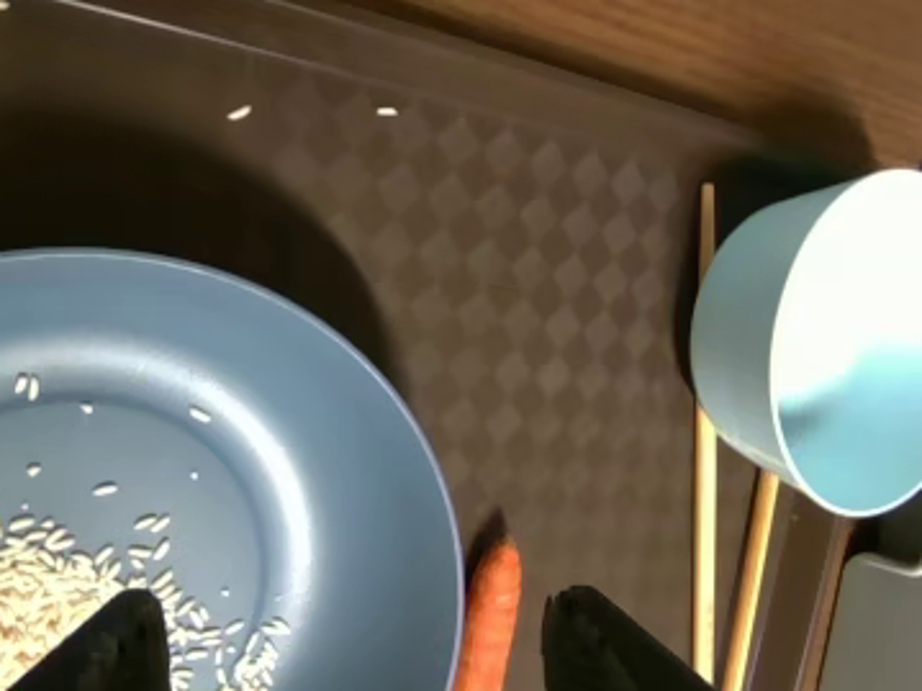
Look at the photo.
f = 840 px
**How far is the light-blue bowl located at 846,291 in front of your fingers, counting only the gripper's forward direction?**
The light-blue bowl located at 846,291 is 233 mm ahead.

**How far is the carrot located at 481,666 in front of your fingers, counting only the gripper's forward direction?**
The carrot located at 481,666 is 129 mm ahead.

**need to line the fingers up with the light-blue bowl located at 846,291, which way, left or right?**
Right, no doubt.

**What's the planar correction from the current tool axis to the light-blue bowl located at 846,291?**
It's 194 mm to the right and 57 mm down in the gripper's frame.

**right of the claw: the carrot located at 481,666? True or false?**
True.

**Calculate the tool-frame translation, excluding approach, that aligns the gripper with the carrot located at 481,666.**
The sideways and vertical offset from the gripper's axis to the carrot located at 481,666 is 41 mm to the right and 148 mm down.

